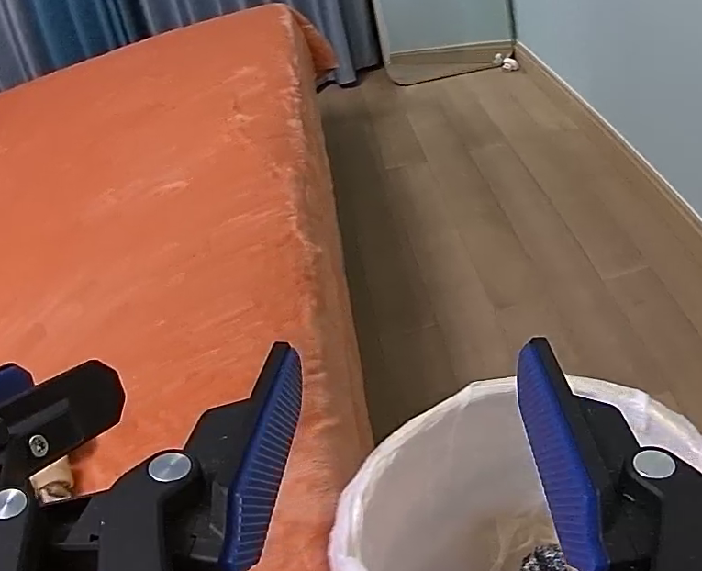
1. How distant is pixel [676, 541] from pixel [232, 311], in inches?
20.7 in
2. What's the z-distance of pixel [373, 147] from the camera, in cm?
167.4 cm
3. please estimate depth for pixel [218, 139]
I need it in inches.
33.2 in
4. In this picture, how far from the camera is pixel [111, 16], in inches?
67.3 in
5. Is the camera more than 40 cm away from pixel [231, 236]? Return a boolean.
true
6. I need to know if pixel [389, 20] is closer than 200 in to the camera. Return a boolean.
true
